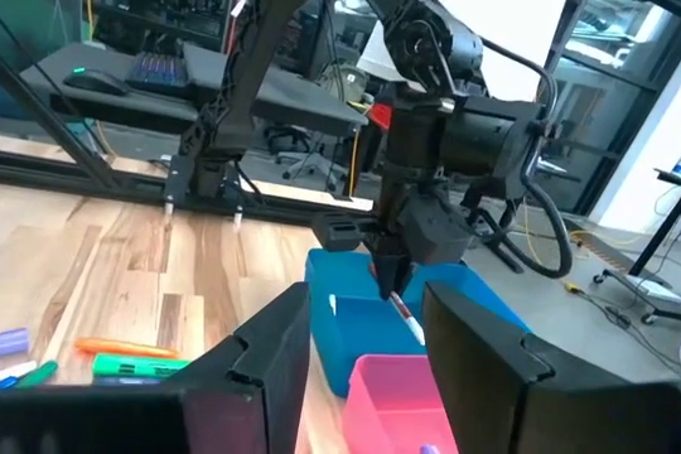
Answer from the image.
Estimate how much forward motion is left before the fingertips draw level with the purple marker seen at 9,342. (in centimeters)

18.1

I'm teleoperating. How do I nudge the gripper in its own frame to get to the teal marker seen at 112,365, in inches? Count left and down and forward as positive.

7.8, 6.9, 7.3

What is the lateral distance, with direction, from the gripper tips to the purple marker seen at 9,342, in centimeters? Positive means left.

27.7

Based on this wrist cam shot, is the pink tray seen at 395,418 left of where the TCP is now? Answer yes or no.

No.

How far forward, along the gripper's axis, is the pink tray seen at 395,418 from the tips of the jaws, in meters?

0.208

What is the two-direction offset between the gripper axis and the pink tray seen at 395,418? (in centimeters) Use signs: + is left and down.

-5.0, 25.6

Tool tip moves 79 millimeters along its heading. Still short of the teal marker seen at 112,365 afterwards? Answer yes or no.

Yes.

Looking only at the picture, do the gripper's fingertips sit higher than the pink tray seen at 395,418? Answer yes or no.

Yes.

